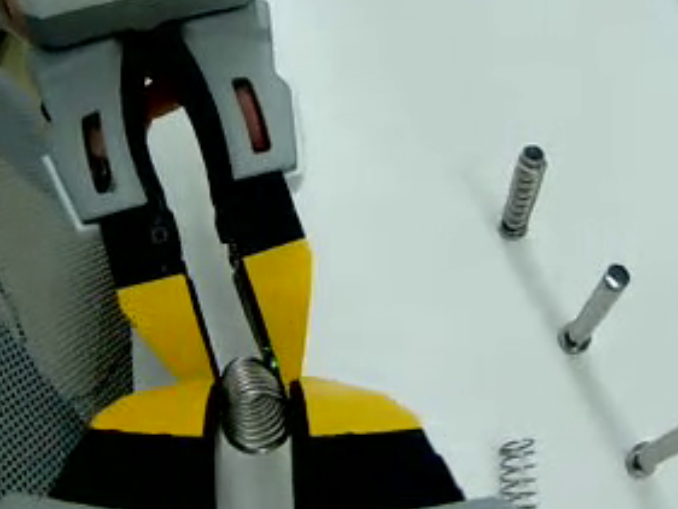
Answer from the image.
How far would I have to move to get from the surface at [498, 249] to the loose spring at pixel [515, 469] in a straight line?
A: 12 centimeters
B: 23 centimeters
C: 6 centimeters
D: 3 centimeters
A
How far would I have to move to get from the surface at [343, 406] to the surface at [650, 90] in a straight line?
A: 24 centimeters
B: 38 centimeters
B
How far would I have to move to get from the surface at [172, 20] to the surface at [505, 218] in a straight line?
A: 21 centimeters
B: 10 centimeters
A
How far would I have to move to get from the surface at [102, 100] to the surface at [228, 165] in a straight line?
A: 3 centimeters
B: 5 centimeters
B
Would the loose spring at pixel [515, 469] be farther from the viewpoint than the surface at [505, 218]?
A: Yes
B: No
B
